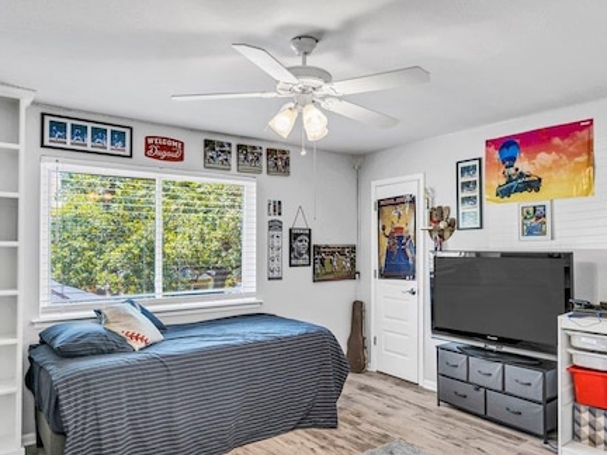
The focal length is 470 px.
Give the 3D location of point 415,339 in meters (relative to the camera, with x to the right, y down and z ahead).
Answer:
(1.12, 1.12, 4.57)

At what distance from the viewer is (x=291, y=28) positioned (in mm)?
2227

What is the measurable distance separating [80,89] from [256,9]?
5.47 ft

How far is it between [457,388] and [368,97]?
2.43 meters

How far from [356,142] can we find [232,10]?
274 centimetres

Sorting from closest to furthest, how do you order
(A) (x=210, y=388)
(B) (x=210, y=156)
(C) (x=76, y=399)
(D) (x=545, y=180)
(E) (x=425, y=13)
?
(E) (x=425, y=13) < (C) (x=76, y=399) < (A) (x=210, y=388) < (D) (x=545, y=180) < (B) (x=210, y=156)

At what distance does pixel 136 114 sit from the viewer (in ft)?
12.2

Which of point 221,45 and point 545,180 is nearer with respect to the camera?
point 221,45

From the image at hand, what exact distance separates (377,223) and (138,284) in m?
2.50

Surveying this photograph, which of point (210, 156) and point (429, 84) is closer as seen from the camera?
point (429, 84)

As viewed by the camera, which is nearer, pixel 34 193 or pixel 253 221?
pixel 34 193

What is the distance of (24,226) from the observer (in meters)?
3.29

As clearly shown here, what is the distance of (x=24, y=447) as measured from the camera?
320 centimetres

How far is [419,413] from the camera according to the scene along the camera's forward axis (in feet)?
12.3

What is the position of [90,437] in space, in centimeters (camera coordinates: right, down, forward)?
(-117, 116, 258)

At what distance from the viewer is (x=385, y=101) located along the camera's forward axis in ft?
11.0

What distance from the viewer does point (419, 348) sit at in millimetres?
4519

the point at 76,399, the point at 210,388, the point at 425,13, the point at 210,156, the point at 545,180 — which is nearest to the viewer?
the point at 425,13

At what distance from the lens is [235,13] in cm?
208

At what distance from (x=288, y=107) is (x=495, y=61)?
1.21 m

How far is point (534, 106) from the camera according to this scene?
341cm

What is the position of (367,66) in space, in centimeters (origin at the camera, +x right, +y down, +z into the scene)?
(37, -91, 267)

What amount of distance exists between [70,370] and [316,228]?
9.38 ft
